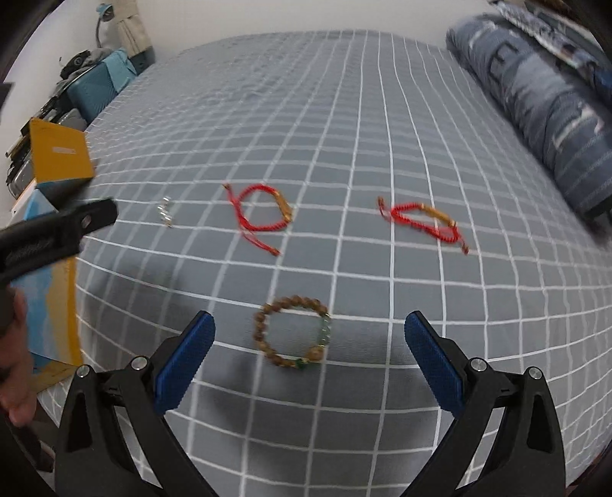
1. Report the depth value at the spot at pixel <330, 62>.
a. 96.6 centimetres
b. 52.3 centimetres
b.
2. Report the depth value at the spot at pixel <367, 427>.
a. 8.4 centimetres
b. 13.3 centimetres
b.
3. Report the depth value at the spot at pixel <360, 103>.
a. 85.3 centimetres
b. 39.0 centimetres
b.
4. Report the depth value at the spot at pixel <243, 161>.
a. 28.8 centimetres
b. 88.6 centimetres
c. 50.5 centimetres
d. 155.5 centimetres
a.
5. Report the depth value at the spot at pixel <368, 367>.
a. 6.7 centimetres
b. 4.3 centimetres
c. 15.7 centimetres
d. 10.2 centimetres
c.
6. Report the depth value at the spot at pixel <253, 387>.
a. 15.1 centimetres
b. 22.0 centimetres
a.
